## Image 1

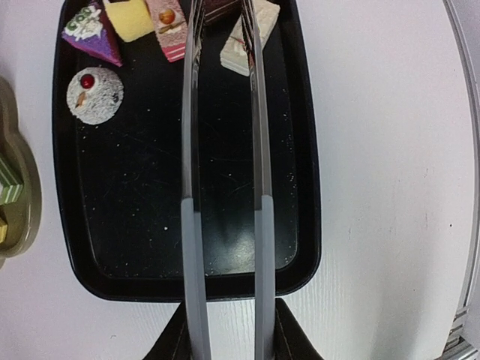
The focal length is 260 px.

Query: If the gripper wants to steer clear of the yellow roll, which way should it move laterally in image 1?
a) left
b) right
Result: b)
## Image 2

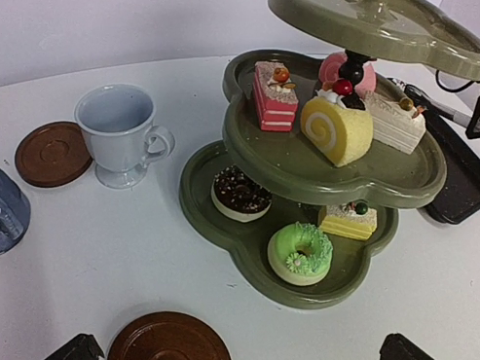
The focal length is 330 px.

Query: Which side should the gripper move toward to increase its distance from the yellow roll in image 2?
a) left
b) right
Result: a)
